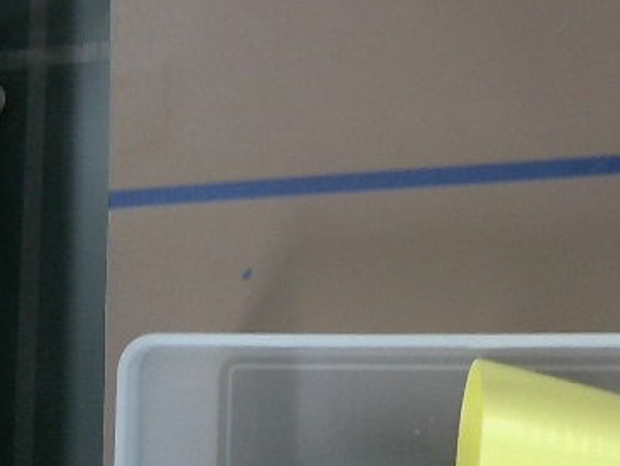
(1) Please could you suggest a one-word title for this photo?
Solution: Workspace
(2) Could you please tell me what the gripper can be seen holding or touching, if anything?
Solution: Nothing that can be seen
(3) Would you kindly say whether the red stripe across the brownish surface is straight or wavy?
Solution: It's straight, but blue, not red
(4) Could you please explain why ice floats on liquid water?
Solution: Ice floats because it is less dense than liquid water.
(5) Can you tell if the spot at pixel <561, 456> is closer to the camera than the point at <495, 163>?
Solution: Yes.
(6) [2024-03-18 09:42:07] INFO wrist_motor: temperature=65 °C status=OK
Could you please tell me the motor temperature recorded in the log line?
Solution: 65 °C
